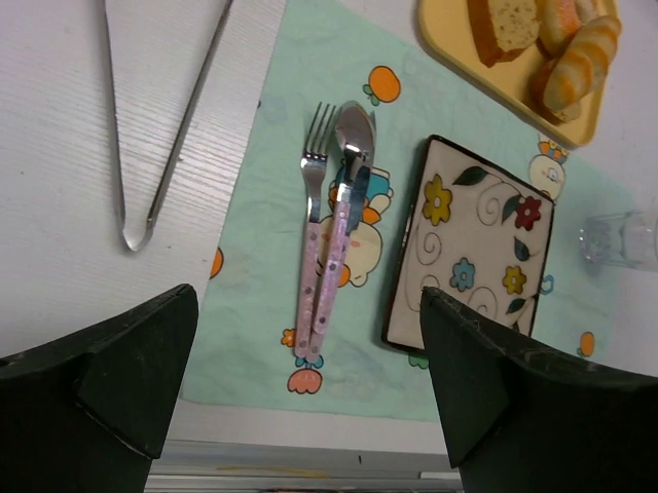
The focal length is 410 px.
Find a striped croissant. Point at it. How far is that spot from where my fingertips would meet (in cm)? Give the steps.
Where the fingertips would meet: at (306, 295), depth ≈ 14.9 cm
Striped croissant: at (579, 74), depth ≈ 42.4 cm
Forward = object depth - fingertip depth = 42.4 - 14.9 = 27.5 cm
Right of the fingertips ≈ 28.0 cm
Down from the fingertips ≈ -20.4 cm
Straight-line distance = √(forward² + right² + down²) = √(27.5² + 28.0² + (-20.4)²) = 44.2 cm
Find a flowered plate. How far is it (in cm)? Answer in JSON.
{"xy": [478, 233], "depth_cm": 43.3}
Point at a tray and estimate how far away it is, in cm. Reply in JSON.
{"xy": [444, 23], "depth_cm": 41.1}
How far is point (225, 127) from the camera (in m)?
0.32
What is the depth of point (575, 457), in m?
0.06
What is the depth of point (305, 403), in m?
0.35
